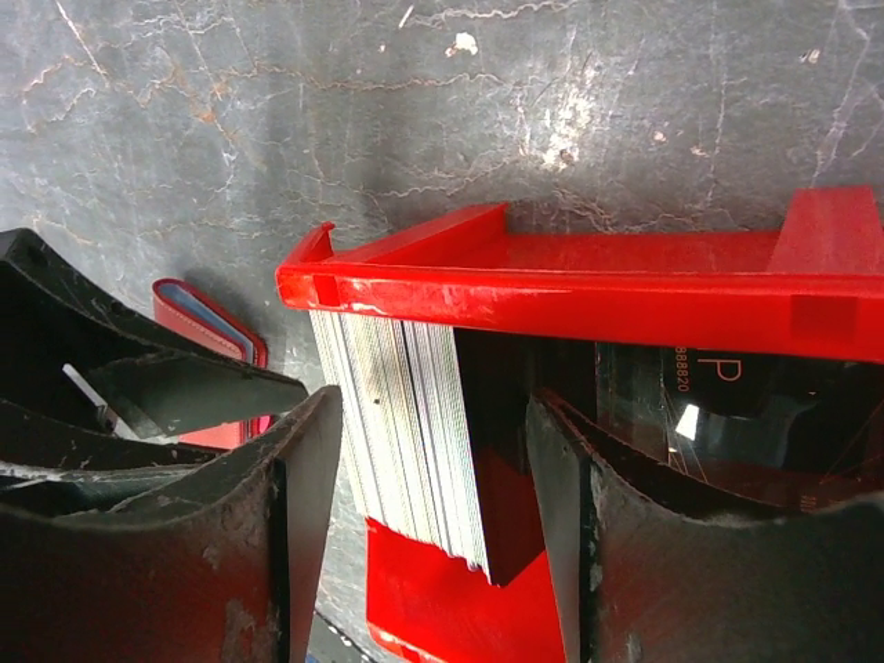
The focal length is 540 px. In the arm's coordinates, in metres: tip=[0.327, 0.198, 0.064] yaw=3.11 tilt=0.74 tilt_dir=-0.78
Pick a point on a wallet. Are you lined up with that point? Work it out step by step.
Wallet: at (185, 311)
Spot straight below the gripper: (431, 397)
Gap right in the picture ≈ -0.183 m
Gap up in the picture ≈ -0.026 m, ignoring height (the point only appears above the landing spot because of the viewpoint)
Picture right, in the arm's axes = (cos(yaw), sin(yaw)) = (cos(3.11), sin(3.11)) = (-1.000, 0.032)
Picture up, in the arm's axes = (-sin(yaw), cos(yaw)) = (-0.032, -1.000)
Move = gap right * picture right + gap up * picture up = -0.183 * (-1.000, 0.032) + (-0.026) * (-0.032, -1.000) = (0.184, 0.020) m
New position = tip + move = (0.327, 0.198) + (0.184, 0.020) = (0.511, 0.218) m
Distance to move = sqrt(0.184^2 + 0.020^2) = 0.185 m
Lined up (within 0.02 m)? 0.185 >= 0.02, so no
